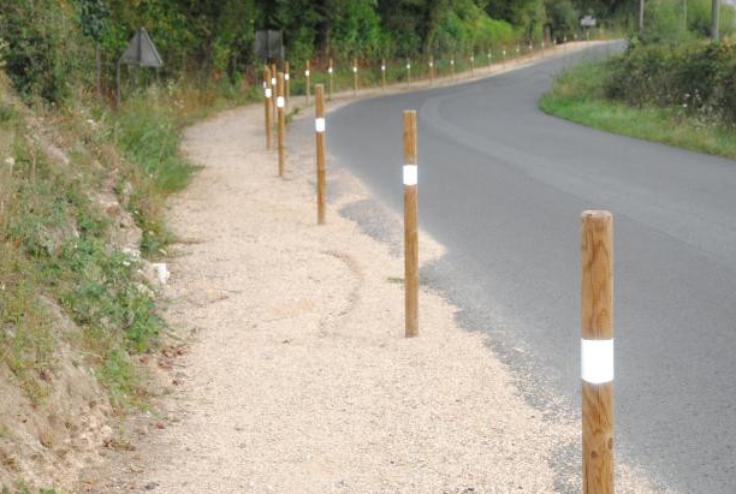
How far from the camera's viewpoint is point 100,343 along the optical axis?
276 inches

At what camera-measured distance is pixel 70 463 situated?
5493 millimetres

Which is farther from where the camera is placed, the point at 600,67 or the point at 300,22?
the point at 300,22

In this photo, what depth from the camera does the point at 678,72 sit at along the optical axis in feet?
90.2

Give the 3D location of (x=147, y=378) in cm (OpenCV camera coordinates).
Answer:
(-125, 74, 701)

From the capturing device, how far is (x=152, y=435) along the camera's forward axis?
6151 mm

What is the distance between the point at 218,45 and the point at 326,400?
35211 millimetres

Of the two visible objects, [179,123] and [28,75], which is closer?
[28,75]

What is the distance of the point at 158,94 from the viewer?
29466mm

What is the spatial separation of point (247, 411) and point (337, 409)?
0.48m

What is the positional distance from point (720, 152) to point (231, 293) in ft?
40.1

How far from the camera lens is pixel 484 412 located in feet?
20.9

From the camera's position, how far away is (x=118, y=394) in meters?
6.50

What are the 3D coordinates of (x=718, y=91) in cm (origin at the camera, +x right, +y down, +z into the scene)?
(698, -309, 2423)

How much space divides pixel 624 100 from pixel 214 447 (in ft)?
89.4

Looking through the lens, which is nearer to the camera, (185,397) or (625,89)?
(185,397)

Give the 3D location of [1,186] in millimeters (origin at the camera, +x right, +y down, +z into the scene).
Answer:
(-2217, -365, 7490)

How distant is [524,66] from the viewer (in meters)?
64.2

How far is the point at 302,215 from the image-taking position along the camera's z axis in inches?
532

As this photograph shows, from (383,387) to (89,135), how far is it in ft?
23.7

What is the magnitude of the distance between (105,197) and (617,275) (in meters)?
4.69

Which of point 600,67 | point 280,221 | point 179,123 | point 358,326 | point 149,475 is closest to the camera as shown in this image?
point 149,475

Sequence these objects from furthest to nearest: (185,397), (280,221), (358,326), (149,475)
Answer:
(280,221) > (358,326) > (185,397) > (149,475)
